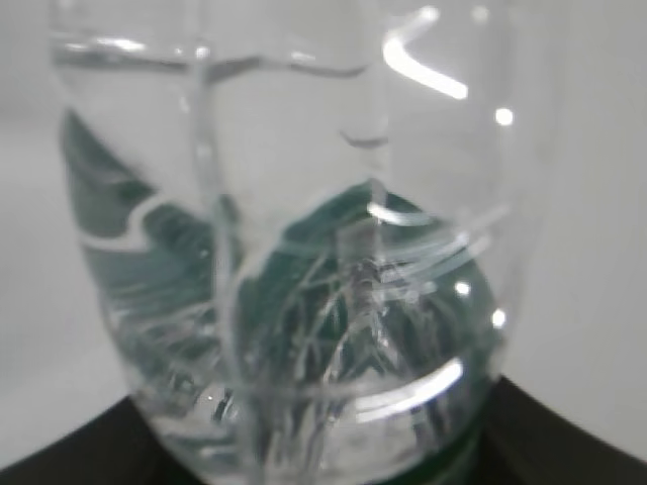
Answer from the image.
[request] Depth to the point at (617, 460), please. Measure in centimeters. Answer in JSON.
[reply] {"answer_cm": 6.2}
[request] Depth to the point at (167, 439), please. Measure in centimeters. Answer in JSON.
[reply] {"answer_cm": 7.0}
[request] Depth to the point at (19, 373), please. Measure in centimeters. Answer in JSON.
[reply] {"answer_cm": 21.7}
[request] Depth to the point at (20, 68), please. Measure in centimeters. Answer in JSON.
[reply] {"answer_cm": 21.1}
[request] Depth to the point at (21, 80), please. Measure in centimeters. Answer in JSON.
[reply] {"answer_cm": 21.2}
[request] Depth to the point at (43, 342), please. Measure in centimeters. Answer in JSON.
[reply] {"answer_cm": 22.9}
